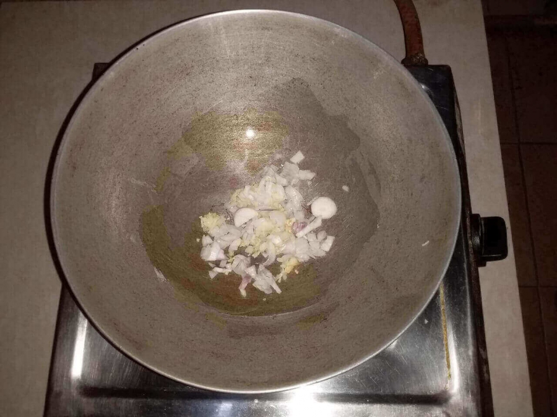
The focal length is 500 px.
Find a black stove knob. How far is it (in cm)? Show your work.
Pixel: (488, 239)
Opposite edges: (485, 217), (491, 261)
Size in pixels = √((491 - 485)² + (261 - 217)²) = 44 px
Actual size ≈ 3.9 cm
Distance = focal length · actual size / size in pixels = 500 · 3.9 / 44 = 44.3 cm
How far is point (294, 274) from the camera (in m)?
0.47
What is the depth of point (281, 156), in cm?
49.5
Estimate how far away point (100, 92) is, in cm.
39.9
